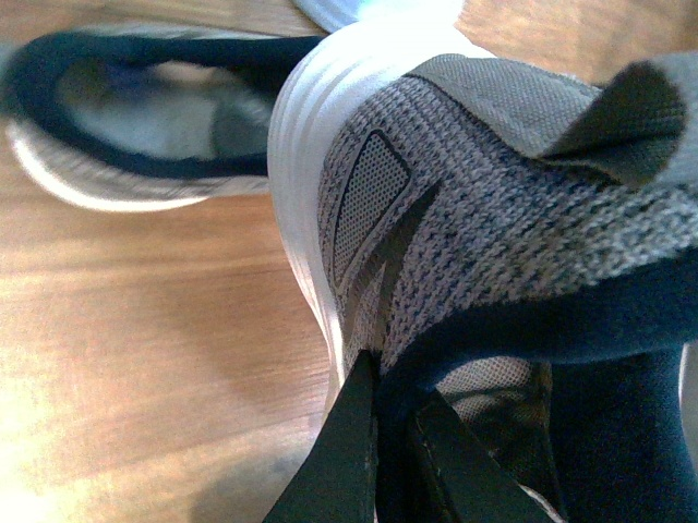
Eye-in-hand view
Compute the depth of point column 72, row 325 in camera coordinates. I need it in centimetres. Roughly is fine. roughly 22 cm
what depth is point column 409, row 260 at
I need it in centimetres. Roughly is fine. roughly 8 cm
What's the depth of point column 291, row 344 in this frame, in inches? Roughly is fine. roughly 11 in
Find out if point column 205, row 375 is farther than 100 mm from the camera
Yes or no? yes
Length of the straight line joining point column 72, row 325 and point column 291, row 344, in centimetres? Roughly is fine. roughly 13 cm
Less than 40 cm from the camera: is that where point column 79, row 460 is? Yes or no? yes
